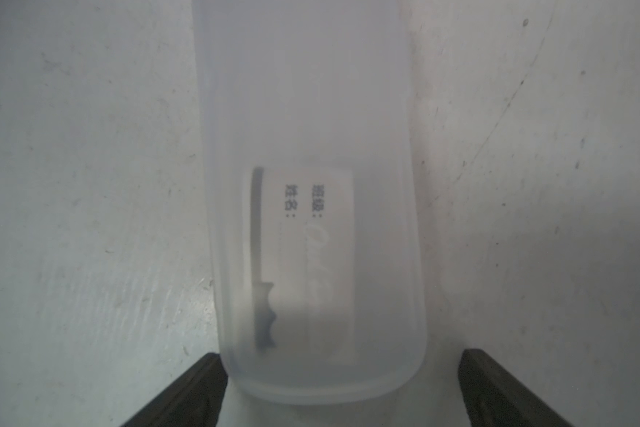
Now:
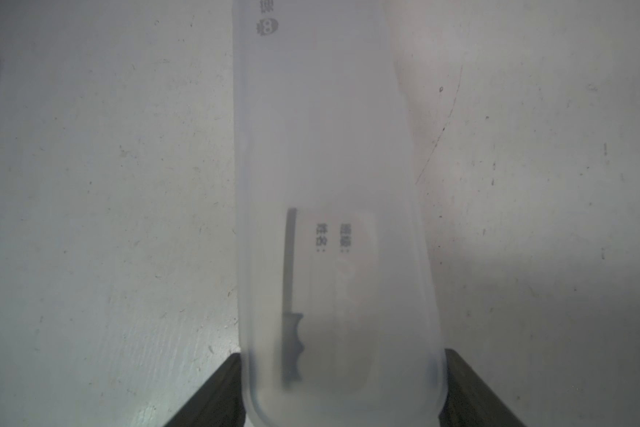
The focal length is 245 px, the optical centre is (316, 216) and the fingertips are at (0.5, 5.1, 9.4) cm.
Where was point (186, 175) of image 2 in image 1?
[148, 109]
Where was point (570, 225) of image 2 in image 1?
out of view
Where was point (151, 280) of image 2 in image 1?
[99, 255]
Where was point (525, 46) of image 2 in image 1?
out of view
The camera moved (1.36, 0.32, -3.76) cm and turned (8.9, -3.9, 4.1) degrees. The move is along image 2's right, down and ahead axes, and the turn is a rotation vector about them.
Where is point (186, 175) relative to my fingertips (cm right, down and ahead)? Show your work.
In image 1: (148, 109)
Lens distortion: small, but non-square pixels can throw off triangulation
Estimated depth ≈ 15.2 cm
Right of the camera = (x - centre x) · depth / focal length = (186 - 316) · 15.2 / 245 = -8.1 cm
Down from the camera = (y - centre y) · depth / focal length = (175 - 216) · 15.2 / 245 = -2.5 cm
From the fingertips = (right, down, depth) - fingertips = (-8.1, -2.5, 15.2) - (0.5, 5.1, 9.4) = (-8.6, -7.6, 5.8) cm
Between the fingers? no
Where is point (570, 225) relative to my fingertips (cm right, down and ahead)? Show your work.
In image 1: out of view, so can't triangulate
Estimated depth ≈ 11.6 cm
Right of the camera = (x - centre x) · depth / focal length = (570 - 316) · 11.6 / 245 = 12.0 cm
Down from the camera = (y - centre y) · depth / focal length = (225 - 216) · 11.6 / 245 = 0.4 cm
From the fingertips = (right, down, depth) - fingertips = (12.0, 0.4, 11.6) - (0.5, 5.1, 9.4) = (11.5, -4.7, 2.2) cm
Between the fingers? no
